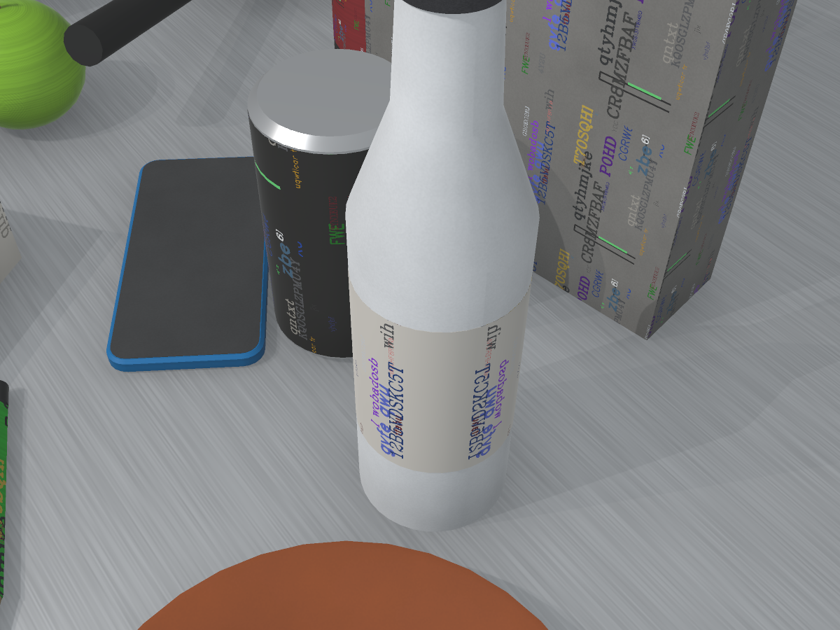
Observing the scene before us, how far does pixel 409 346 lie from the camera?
314 millimetres

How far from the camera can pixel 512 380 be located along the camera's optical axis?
1.139 ft

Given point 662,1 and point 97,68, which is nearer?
point 662,1

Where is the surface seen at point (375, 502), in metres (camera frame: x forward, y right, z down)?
(0.395, -0.017, 0.074)

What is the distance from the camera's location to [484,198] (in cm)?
28.3

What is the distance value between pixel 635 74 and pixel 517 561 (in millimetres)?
190

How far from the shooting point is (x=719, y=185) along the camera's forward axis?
424mm

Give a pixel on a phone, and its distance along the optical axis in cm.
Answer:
[192, 269], 47.8 cm

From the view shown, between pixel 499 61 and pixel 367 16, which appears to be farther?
pixel 367 16

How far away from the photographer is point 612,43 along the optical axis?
1.252 feet

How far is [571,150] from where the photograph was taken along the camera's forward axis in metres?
0.428

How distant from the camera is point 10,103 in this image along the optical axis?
52.8cm

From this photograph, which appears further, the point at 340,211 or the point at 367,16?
the point at 367,16

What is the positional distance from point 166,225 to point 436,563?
23.5 cm

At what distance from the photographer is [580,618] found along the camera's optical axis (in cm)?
36.7

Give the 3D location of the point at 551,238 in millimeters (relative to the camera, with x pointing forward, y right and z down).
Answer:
(467, 61, -36)

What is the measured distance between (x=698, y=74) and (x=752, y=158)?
0.688ft

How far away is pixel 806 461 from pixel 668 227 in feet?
0.369
